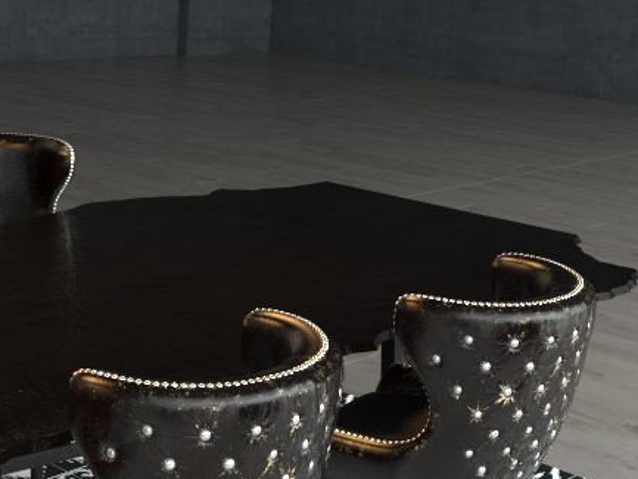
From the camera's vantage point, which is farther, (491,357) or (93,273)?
(93,273)

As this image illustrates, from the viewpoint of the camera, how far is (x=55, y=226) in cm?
342

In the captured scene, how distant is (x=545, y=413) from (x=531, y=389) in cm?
8

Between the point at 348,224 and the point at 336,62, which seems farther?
the point at 336,62

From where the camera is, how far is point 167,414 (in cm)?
183

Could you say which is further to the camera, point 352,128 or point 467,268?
point 352,128

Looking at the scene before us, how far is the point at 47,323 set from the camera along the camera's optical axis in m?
2.62

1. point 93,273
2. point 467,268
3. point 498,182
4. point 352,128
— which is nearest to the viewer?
point 93,273

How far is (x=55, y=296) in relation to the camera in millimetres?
2799

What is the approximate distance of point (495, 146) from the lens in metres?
11.2

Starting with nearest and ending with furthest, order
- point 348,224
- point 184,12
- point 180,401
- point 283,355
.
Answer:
point 180,401
point 283,355
point 348,224
point 184,12

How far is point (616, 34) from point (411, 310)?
1307cm

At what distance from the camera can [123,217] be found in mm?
3576

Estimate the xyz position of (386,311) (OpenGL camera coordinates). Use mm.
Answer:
(146, -156, -2894)

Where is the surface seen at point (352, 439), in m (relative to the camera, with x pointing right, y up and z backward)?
(0.06, -0.38, -2.52)

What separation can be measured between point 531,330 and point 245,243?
117cm

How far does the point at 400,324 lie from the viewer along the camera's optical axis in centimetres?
241

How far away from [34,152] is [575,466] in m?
2.13

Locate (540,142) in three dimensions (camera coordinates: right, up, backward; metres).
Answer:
(1.93, 0.86, -11.63)

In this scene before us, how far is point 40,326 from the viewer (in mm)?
2595

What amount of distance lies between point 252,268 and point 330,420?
3.78 feet

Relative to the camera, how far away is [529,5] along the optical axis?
15460mm

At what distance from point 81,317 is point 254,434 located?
899mm
